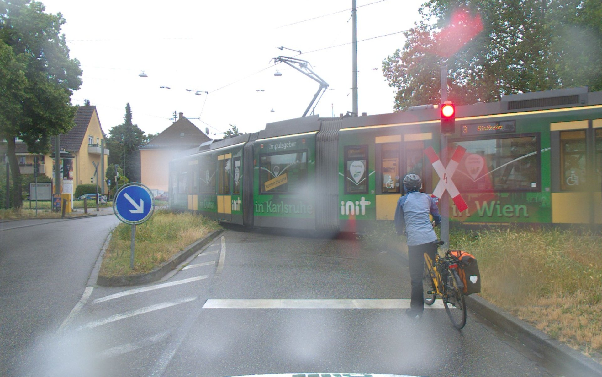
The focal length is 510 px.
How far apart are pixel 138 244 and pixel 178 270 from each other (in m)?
2.53

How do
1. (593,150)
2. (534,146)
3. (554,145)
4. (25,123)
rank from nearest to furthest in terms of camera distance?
(593,150), (534,146), (554,145), (25,123)

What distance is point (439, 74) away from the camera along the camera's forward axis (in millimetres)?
30789

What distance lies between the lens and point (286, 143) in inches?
612

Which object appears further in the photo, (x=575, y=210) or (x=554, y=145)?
(x=554, y=145)

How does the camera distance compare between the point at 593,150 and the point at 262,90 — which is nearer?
the point at 593,150

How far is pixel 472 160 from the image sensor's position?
12.1m

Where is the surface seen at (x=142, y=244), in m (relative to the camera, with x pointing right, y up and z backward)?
(-3.58, -1.23, -11.05)

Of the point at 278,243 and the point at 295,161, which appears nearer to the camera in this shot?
the point at 278,243

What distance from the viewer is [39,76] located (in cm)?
2856

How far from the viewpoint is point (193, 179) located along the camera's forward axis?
8.81m

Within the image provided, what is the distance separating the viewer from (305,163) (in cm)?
1480

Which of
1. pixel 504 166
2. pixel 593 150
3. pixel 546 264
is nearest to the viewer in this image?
pixel 546 264

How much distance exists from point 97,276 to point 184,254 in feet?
7.85

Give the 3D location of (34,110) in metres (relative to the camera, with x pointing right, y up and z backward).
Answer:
(-14.55, 3.80, -27.08)

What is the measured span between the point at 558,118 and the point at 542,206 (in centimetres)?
186

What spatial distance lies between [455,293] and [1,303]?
20.2 feet

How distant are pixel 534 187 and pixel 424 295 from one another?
6.62 meters

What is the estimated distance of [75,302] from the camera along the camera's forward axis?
8.10m

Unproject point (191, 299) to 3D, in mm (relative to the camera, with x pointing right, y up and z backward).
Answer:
(-1946, -1849, -8607)

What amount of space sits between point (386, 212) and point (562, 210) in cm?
414

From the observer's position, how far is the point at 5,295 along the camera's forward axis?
303 inches

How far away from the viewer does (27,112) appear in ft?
96.9
